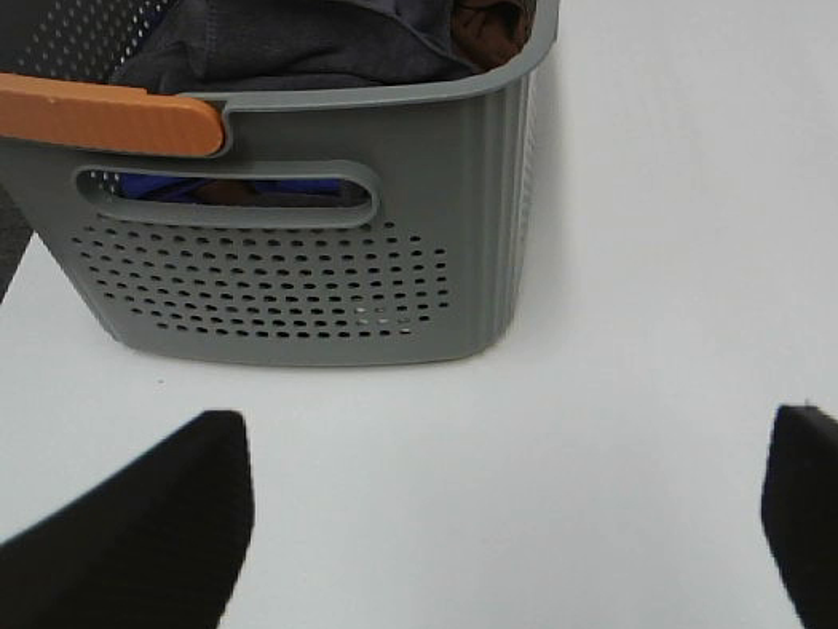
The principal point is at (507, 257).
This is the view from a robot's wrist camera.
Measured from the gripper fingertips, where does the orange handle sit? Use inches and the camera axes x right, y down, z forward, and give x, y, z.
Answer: -5.6, -3.2, 6.3
